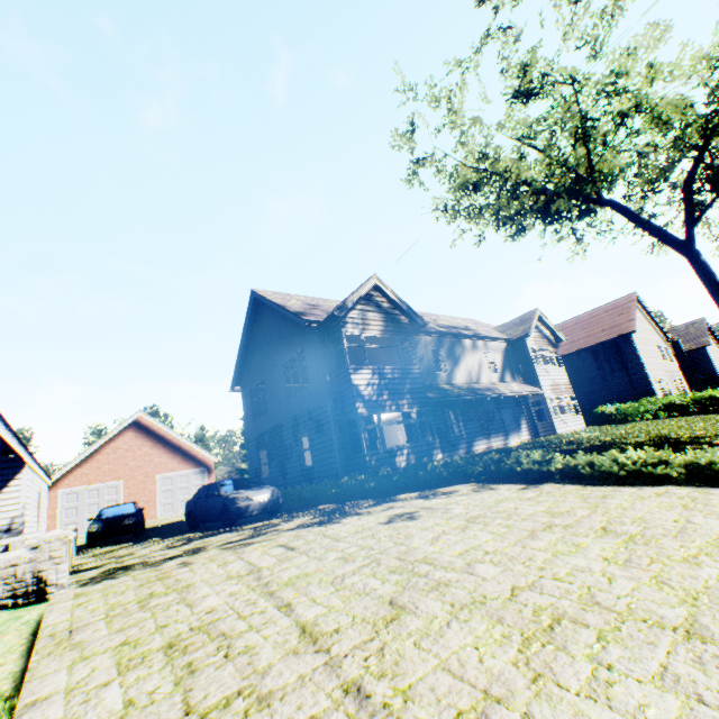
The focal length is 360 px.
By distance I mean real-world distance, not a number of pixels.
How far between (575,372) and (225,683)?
123 ft

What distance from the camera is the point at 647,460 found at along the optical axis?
782 centimetres

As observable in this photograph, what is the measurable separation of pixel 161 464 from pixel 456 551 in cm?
2736

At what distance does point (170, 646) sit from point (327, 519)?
5.44 metres

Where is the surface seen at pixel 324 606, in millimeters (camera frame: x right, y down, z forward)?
(-402, 2800, 4082)

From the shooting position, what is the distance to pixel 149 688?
3020mm

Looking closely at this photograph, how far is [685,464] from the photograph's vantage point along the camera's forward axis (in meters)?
7.41

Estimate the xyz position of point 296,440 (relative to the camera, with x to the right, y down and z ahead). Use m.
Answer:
(-3.04, 3.90, 17.20)

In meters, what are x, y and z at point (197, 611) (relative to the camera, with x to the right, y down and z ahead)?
(-1.98, 3.08, 4.39)

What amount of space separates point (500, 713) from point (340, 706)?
107 centimetres

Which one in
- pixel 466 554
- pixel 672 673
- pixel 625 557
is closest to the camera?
pixel 672 673

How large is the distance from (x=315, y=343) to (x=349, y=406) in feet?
10.9

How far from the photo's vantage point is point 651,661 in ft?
8.36

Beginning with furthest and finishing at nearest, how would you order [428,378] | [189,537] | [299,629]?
[428,378], [189,537], [299,629]

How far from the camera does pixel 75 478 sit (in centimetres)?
2370

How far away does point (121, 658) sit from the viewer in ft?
11.6

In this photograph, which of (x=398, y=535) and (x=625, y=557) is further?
(x=398, y=535)

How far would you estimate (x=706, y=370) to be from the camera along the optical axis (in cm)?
4703

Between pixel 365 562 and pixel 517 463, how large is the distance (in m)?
6.56

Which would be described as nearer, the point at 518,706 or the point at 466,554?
the point at 518,706

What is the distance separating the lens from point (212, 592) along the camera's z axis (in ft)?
16.2

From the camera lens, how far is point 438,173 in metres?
19.9

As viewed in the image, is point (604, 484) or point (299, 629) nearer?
point (299, 629)
